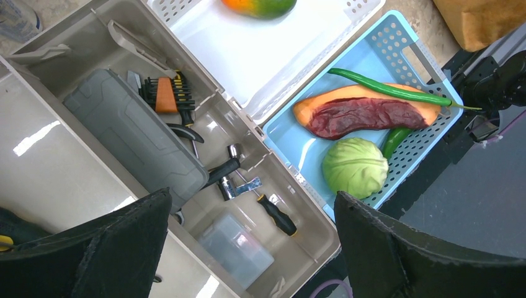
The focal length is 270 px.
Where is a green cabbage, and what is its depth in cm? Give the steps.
Location: (355, 167)
Opposite edges: (322, 162), (387, 173)
Apparent size = sqrt((387 - 322)**2 + (173 - 162)**2) = 66 px
Real size ~ 9.8 cm
Distance = focal length * real size / apparent size = 270 * 9.8 / 66 = 40.1 cm
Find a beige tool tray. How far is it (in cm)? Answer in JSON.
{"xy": [80, 56], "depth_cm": 33.8}
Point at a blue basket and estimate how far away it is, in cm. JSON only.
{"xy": [397, 46], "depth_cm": 44.5}
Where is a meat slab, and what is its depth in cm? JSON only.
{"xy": [366, 117], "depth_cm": 45.3}
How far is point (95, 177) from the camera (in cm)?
27.7
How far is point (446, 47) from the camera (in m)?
0.529
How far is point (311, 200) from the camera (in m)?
0.352
